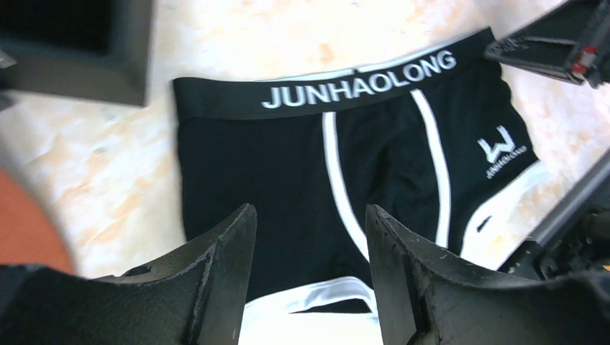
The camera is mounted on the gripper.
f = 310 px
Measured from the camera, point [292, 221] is 25 cm away.
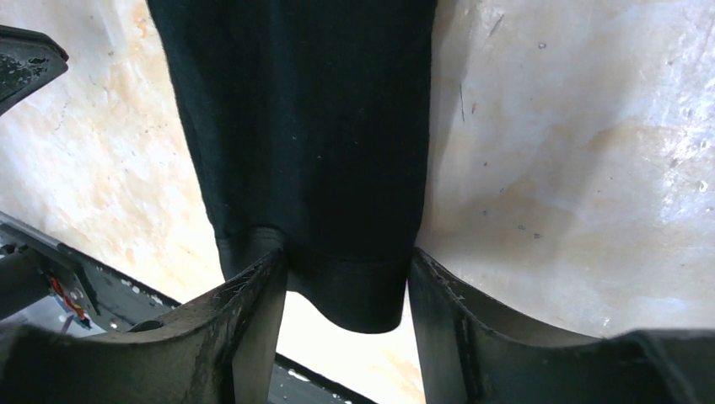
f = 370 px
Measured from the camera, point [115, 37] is 18 cm away.
